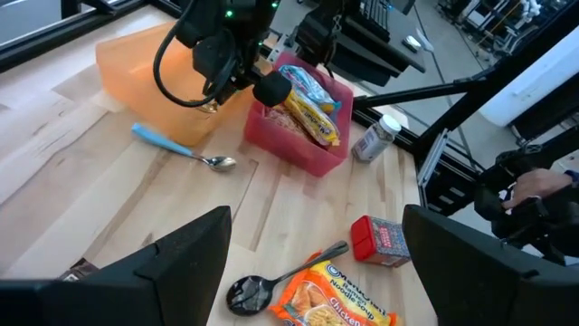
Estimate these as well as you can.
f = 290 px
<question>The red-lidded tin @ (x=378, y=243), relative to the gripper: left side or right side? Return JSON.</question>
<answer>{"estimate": "right"}</answer>
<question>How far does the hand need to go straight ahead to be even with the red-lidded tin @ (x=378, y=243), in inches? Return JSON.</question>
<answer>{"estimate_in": 11.1}</answer>
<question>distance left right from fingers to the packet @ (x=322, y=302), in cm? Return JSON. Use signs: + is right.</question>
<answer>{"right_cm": 2.6}</answer>
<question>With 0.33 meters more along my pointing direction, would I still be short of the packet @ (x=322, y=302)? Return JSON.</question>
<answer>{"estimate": false}</answer>
